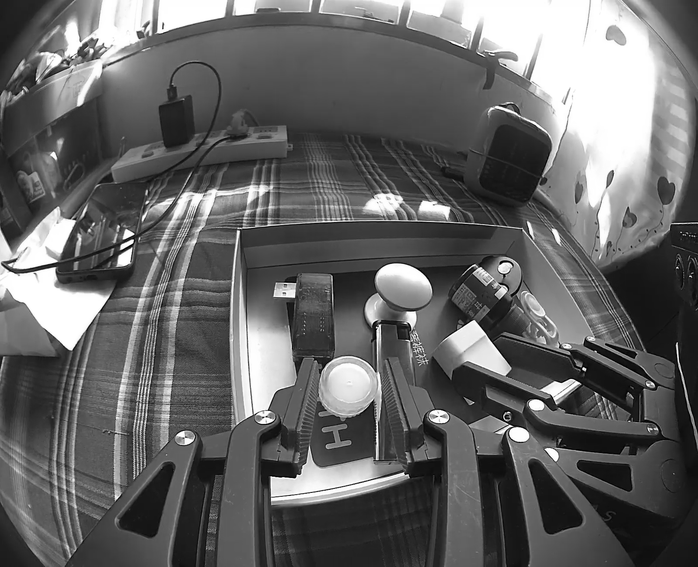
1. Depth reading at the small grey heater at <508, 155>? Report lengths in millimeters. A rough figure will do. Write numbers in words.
Two hundred sixty-seven millimetres
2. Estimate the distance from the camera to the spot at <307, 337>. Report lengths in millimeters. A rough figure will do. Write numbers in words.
One hundred thirty-four millimetres
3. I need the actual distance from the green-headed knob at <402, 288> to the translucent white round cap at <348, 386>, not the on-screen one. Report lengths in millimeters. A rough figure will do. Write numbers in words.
Sixty millimetres
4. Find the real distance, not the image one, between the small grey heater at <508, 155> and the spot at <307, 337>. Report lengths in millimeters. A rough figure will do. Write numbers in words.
Three hundred thirty-three millimetres
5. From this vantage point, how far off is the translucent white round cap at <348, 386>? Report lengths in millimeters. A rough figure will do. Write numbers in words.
One hundred nineteen millimetres
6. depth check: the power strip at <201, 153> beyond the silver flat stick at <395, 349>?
Yes
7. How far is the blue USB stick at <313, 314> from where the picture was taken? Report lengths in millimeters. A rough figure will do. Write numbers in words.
One hundred forty-two millimetres
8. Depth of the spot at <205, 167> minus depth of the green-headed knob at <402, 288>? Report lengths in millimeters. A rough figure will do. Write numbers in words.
One hundred twenty-nine millimetres
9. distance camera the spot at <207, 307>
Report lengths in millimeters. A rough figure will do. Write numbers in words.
One hundred fifty-two millimetres
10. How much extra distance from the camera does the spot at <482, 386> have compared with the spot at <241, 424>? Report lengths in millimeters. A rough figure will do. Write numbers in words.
Forty-one millimetres
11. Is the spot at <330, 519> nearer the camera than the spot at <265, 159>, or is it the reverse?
The spot at <330, 519>
